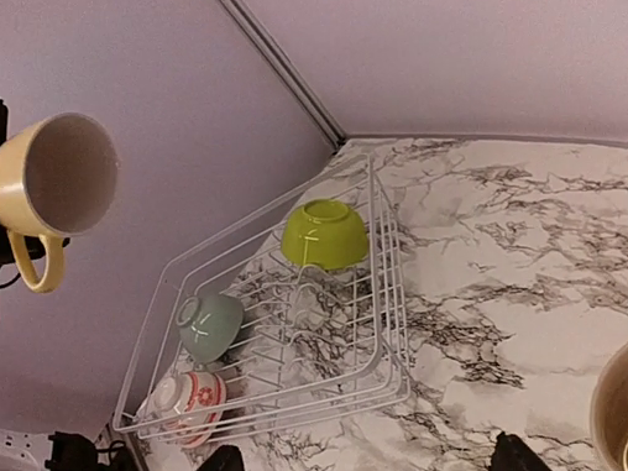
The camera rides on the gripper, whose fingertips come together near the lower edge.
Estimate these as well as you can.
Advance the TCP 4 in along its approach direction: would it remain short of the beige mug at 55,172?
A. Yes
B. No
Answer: A. Yes
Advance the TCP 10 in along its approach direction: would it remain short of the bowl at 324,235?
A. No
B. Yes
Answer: B. Yes
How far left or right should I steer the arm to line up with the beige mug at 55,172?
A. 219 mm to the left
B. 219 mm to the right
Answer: A. 219 mm to the left
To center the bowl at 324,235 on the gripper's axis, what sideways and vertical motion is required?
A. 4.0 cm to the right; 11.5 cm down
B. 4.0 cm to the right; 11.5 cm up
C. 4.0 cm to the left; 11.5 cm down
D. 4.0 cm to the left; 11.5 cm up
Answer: C. 4.0 cm to the left; 11.5 cm down
